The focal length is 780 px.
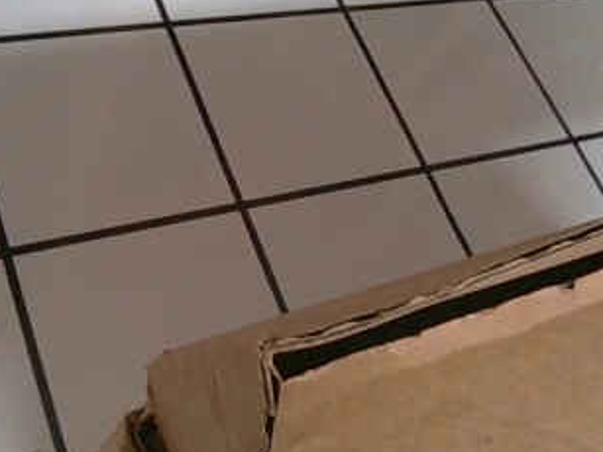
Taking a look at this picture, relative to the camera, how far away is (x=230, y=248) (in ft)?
1.050

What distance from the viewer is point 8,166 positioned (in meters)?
0.301

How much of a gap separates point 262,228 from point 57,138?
0.306 feet

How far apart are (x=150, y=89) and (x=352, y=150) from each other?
98 mm

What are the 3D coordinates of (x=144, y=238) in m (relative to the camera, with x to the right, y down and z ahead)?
(-0.063, 0.005, 0.308)

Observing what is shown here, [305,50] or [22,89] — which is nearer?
[22,89]

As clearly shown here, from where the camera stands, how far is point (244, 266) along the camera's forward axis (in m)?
0.319

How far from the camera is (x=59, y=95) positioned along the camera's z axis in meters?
0.325

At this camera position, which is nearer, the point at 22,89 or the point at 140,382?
the point at 140,382

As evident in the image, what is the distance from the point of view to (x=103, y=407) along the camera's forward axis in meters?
0.271

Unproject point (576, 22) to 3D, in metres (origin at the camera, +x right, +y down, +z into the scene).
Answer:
(0.164, -0.122, 0.481)

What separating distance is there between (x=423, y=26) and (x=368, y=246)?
0.148 metres

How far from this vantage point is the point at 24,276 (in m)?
0.282

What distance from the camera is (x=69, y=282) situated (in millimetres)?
288

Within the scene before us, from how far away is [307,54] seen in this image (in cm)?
38.8

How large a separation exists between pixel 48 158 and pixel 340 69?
15.6 centimetres

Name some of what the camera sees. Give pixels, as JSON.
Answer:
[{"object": "box", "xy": [596, 427]}]

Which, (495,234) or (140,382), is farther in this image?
(495,234)
